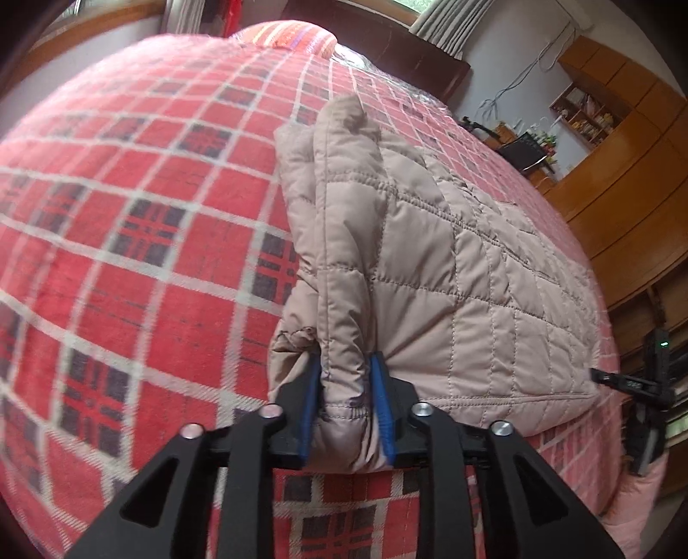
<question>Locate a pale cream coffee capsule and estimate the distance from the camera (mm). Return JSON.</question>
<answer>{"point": null, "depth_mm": null}</answer>
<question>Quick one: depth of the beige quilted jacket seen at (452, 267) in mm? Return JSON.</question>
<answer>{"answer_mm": 144}</answer>
